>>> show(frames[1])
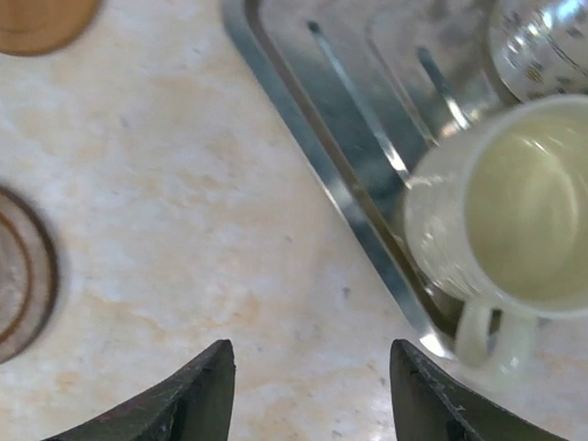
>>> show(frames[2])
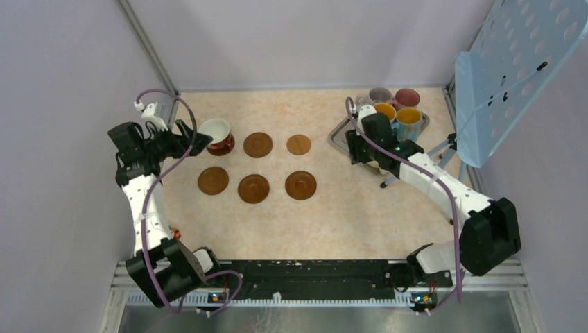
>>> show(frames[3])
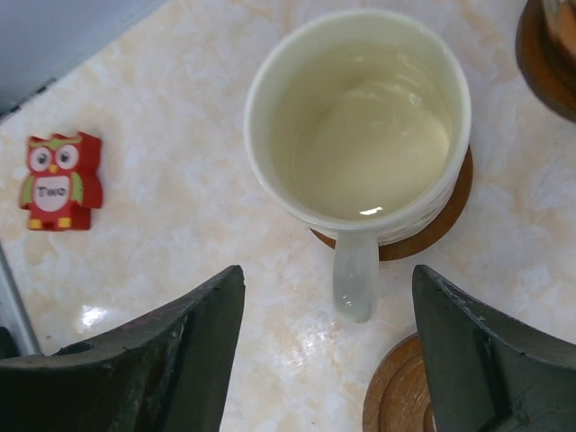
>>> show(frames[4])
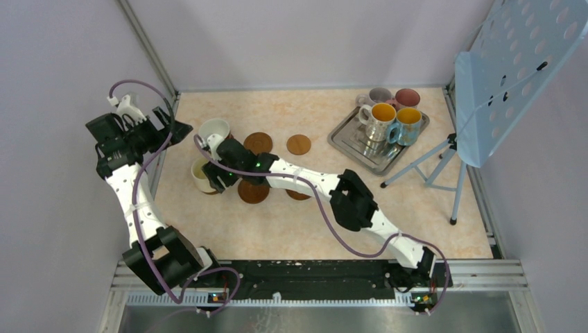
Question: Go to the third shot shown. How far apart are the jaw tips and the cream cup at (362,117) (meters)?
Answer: 0.091 meters

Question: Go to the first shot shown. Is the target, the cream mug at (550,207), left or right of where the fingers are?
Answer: right

